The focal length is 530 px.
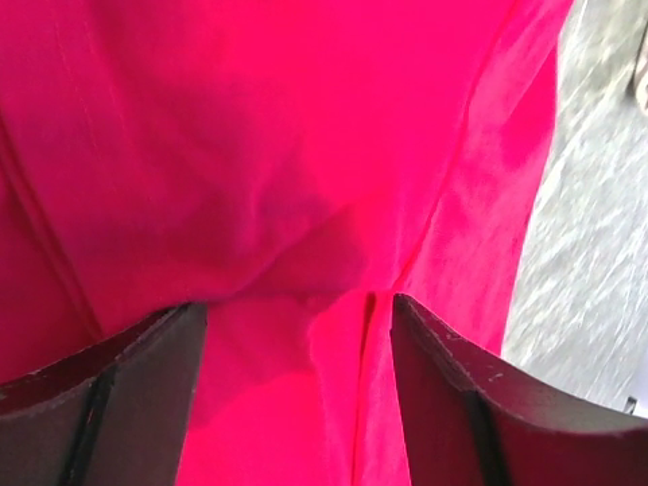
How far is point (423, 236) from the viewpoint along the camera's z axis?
0.653ft

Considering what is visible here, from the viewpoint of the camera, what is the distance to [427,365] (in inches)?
4.05

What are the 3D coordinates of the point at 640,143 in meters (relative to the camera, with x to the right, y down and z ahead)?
(0.213, -0.067, 0.354)

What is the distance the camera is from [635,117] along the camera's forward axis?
33.1 cm

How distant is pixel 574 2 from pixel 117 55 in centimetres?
20.7

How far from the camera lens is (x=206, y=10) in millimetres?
115

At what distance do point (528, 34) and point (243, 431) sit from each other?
175mm

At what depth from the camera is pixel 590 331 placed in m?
0.449

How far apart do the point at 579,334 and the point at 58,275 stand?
0.418 m

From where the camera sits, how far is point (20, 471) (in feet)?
0.199

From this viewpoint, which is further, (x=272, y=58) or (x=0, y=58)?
(x=272, y=58)

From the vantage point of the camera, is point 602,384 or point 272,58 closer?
point 272,58

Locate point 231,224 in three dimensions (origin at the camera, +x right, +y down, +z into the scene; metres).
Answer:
(-0.024, -0.005, 0.138)

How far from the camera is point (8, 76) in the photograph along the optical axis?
99mm

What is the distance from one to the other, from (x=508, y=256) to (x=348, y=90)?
0.151m

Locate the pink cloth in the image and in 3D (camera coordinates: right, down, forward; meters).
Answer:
(264,116), at (-0.015, -0.032, 0.134)

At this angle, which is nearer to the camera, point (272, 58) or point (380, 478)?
point (272, 58)

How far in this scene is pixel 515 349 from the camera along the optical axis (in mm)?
342
